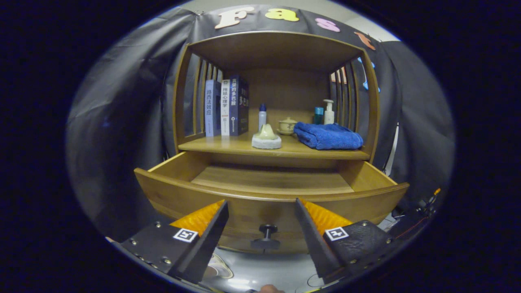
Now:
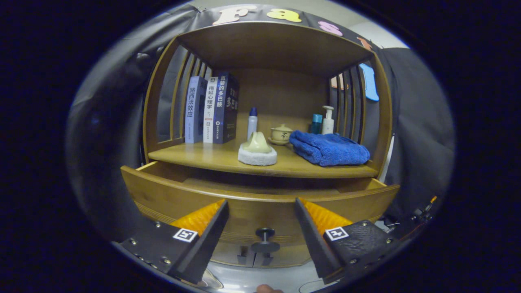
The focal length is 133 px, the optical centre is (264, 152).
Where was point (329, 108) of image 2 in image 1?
[329, 101]
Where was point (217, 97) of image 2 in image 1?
[231, 97]
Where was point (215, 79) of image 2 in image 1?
[228, 81]
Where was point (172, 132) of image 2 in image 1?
[195, 127]
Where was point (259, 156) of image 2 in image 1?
[267, 142]
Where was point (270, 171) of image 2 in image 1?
[276, 153]
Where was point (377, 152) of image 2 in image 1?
[369, 139]
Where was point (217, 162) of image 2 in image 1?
[235, 148]
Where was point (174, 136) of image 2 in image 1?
[197, 131]
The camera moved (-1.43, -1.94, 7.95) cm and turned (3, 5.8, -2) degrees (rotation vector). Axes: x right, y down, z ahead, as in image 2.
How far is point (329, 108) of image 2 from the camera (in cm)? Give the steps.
Same point in image 1: (329, 101)
Lens distortion: too large to triangulate
Estimated depth ≈ 44.9 cm
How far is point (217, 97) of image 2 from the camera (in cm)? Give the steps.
Same point in image 1: (231, 97)
Lens distortion: too large to triangulate
Estimated depth ≈ 37.6 cm
